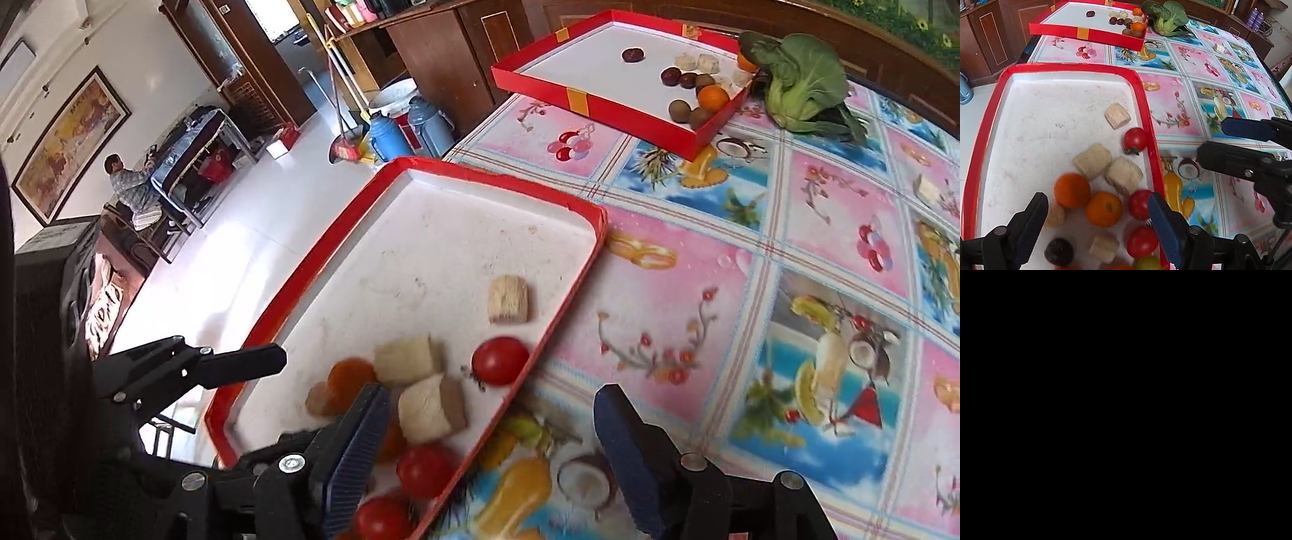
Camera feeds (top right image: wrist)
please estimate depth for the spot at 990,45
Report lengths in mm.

About 935 mm

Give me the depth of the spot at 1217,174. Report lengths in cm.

About 22.8 cm

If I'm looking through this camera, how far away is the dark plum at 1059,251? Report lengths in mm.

About 120 mm

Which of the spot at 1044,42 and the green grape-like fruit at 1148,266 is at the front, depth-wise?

The green grape-like fruit at 1148,266

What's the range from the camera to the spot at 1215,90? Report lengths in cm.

About 32.8 cm

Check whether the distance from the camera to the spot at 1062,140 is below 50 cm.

Yes

